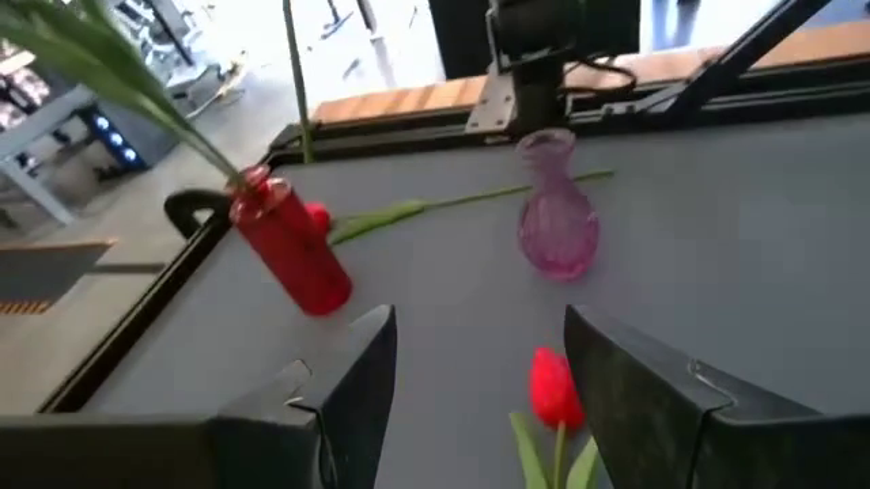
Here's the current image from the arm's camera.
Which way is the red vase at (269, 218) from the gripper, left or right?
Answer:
left
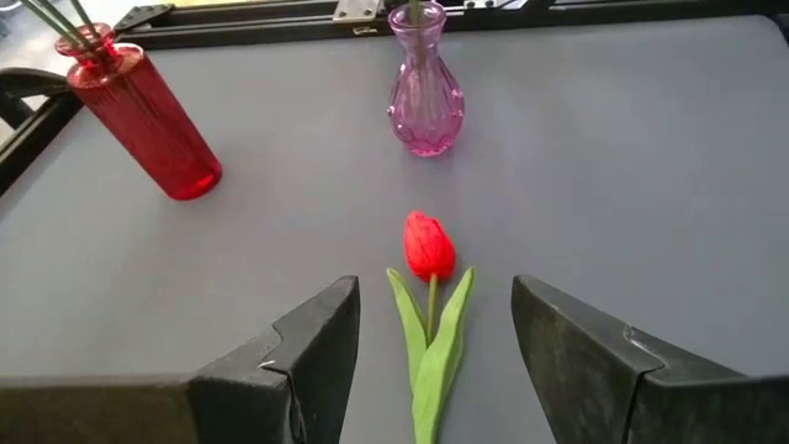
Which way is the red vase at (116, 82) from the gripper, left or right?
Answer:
left
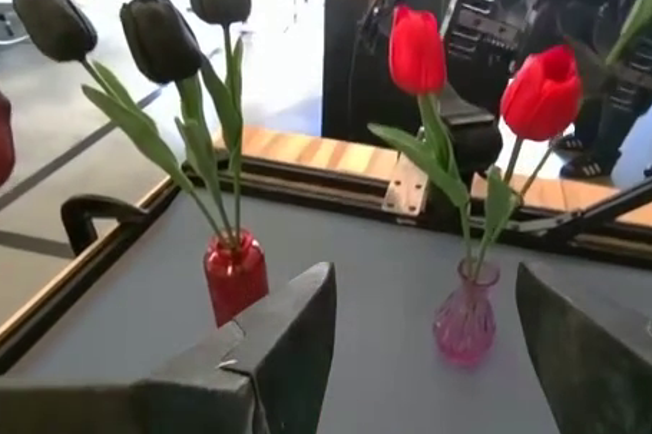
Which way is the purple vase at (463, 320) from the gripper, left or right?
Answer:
right
